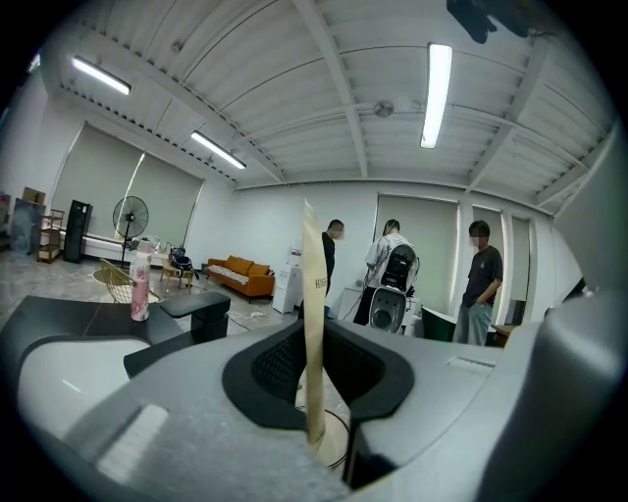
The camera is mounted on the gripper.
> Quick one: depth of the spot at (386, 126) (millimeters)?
1563 millimeters
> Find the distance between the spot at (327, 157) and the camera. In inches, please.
100 inches
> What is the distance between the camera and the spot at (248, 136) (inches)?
80 inches
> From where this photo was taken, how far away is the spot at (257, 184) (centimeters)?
385 centimeters
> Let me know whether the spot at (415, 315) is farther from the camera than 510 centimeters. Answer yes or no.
No
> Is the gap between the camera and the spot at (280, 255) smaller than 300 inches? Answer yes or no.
Yes
